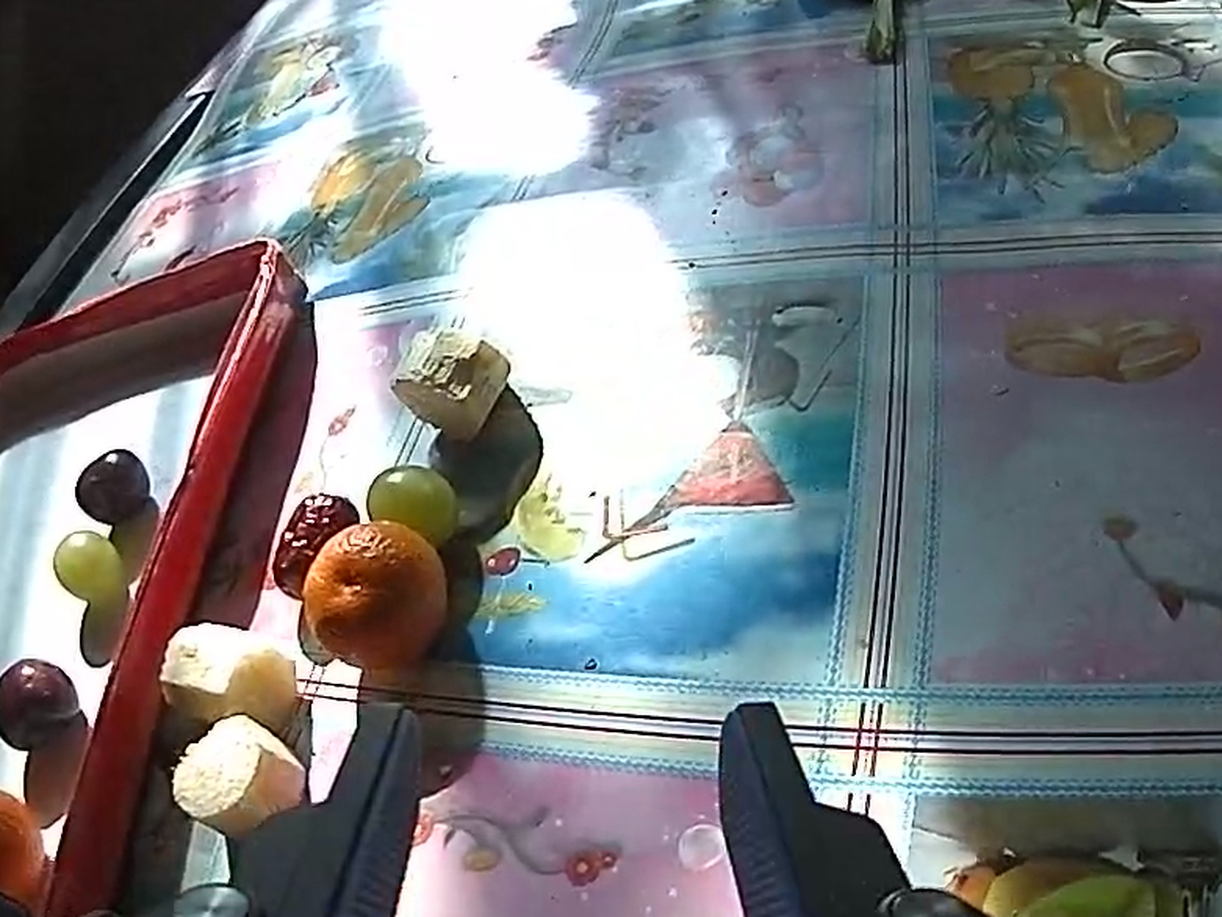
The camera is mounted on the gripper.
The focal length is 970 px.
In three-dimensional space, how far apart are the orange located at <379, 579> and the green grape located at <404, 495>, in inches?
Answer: around 1.4 in
